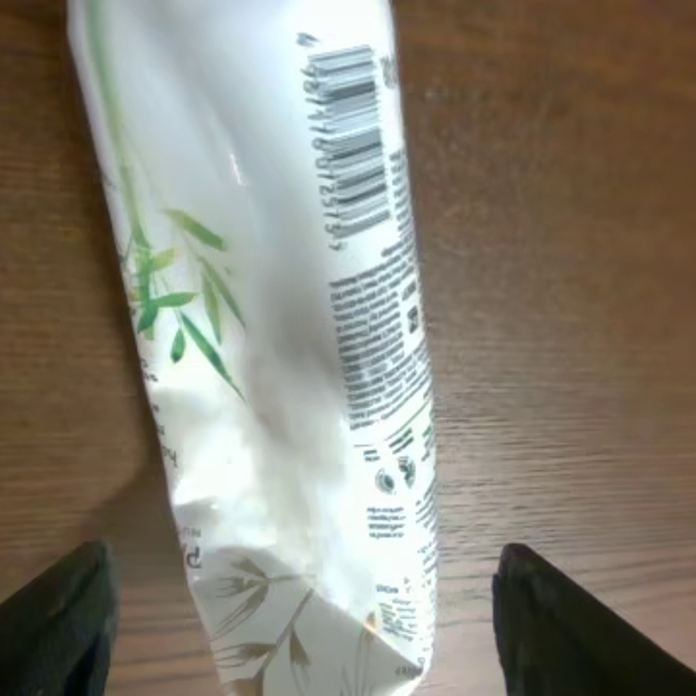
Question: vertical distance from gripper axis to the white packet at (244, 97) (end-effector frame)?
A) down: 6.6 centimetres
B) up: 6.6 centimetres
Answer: B)

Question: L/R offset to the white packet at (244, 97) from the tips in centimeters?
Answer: Left: 0.9 centimetres

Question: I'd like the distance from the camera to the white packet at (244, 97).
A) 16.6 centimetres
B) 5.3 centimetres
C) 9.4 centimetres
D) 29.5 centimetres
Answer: C)

